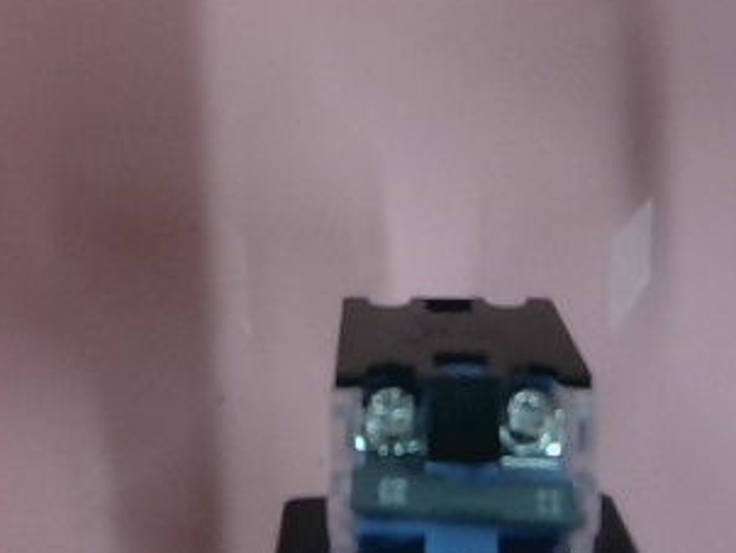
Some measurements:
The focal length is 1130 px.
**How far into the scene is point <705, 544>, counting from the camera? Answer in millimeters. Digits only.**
224

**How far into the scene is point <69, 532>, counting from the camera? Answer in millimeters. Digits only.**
226

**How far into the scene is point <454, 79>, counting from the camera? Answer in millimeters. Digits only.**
201

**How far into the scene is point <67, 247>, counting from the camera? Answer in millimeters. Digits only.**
211

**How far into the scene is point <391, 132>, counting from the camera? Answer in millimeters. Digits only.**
204

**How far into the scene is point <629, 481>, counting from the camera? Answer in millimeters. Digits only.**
221

